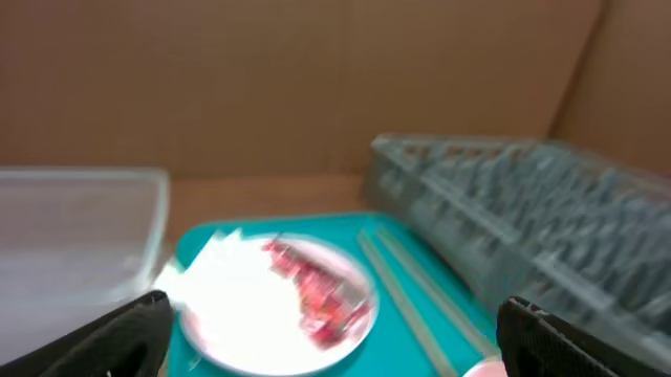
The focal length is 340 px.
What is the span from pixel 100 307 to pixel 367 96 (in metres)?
0.530

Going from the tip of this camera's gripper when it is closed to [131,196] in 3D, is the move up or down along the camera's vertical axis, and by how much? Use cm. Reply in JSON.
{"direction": "up", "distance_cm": 2.7}

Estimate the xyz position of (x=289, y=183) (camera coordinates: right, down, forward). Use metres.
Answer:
(-0.086, -0.011, 0.620)

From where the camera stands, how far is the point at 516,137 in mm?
888

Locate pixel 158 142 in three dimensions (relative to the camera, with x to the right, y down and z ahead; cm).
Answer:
(-28.8, -7.6, 54.7)

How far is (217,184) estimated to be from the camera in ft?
1.891

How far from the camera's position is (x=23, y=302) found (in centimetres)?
30.4

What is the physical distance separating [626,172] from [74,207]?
0.883 m

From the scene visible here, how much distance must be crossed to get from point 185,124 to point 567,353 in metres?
0.580

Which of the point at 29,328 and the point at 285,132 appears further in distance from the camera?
the point at 285,132

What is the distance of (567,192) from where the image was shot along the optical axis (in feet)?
2.364

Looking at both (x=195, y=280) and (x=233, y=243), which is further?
(x=233, y=243)

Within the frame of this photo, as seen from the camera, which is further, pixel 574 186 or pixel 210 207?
pixel 574 186

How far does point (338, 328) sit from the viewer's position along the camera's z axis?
30.9 cm

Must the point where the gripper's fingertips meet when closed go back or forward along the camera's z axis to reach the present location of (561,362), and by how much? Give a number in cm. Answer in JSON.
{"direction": "back", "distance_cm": 2.5}

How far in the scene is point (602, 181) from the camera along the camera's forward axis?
67.9cm

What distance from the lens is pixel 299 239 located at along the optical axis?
17.98 inches

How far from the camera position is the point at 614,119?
0.817 m

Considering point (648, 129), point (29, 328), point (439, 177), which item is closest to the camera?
point (29, 328)

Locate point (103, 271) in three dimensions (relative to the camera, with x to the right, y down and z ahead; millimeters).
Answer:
(-242, 85, 349)

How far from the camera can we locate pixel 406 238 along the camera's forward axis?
48.3 cm

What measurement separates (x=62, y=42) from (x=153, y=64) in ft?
0.353

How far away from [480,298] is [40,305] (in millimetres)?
433

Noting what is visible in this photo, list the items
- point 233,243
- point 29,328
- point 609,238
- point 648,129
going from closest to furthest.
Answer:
point 29,328, point 233,243, point 609,238, point 648,129

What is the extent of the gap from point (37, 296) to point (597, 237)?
0.734 meters

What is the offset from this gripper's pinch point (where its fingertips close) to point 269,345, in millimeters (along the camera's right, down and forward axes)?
(-58, 103, 204)

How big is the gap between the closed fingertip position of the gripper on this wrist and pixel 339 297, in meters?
0.248
